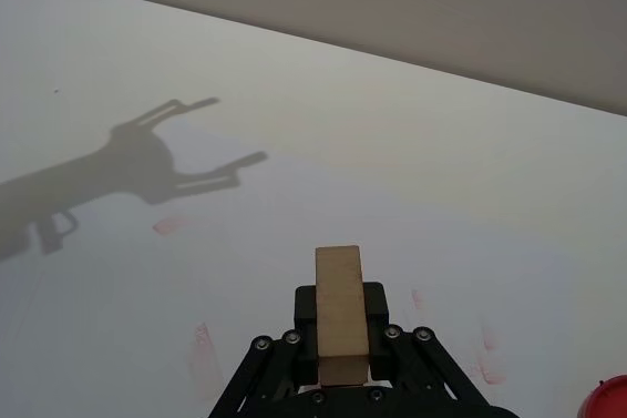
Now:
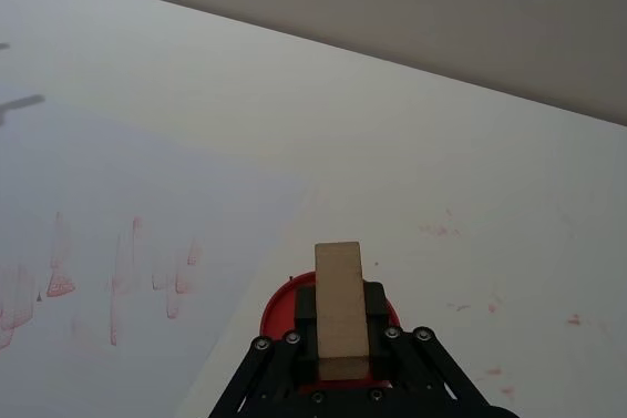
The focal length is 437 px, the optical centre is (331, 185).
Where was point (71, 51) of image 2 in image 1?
[274, 104]
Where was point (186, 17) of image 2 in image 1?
[370, 65]
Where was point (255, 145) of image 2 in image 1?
[485, 211]
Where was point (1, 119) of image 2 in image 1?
[231, 177]
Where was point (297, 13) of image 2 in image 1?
[487, 60]
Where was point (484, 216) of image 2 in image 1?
out of view
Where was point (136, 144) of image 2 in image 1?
[365, 208]
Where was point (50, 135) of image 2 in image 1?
[280, 196]
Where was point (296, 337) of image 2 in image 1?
on the gripper
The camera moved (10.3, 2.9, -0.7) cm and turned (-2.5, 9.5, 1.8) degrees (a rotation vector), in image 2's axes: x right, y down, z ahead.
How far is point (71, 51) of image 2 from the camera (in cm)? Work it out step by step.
Same point in image 1: (274, 104)
Lens distortion: small
With the camera's turn undone = (274, 104) rotated by (2.5, -9.5, -1.8) degrees = (194, 84)
Parallax in x = 194 - 71 = 123 px
Pixels from centre = 194 - 331 = -137 px
Depth = (focal length * move right - pixels from centre * move ahead) / parallax = (437 * 10.3 - (-137) * (-0.7)) / 123 = (4501.1 - 95.9) / 123 = 4405.2 / 123 = 35.8 cm
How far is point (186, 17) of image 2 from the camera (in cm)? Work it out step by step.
Same point in image 1: (370, 65)
Lens distortion: small
With the camera's turn undone = (370, 65) rotated by (2.5, -9.5, -1.8) degrees = (293, 44)
Parallax in x = 293 - 186 = 107 px
Pixels from centre = 293 - 331 = -38 px
Depth = (focal length * move right - pixels from centre * move ahead) / parallax = (437 * 10.3 - (-38) * (-0.7)) / 107 = (4501.1 - 26.6) / 107 = 4474.5 / 107 = 41.8 cm
